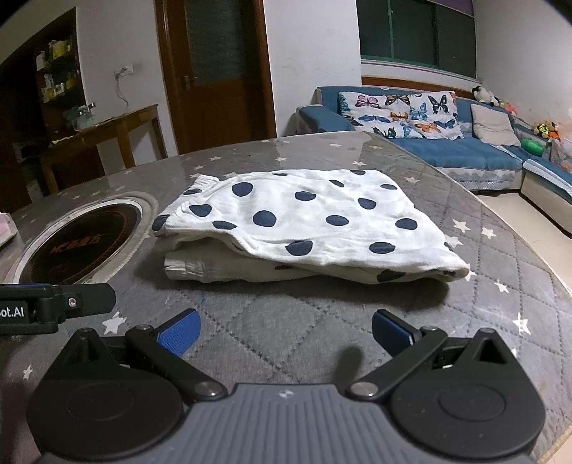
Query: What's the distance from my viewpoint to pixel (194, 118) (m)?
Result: 2.18
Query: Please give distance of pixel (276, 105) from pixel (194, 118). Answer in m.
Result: 0.79
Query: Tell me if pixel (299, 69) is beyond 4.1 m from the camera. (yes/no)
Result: no
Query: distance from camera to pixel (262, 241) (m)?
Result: 0.21
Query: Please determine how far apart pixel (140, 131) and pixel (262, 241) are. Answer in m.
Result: 2.42
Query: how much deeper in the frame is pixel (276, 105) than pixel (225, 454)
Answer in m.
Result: 1.99
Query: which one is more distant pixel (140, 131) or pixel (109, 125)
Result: pixel (140, 131)
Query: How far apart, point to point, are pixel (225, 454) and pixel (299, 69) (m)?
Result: 2.37
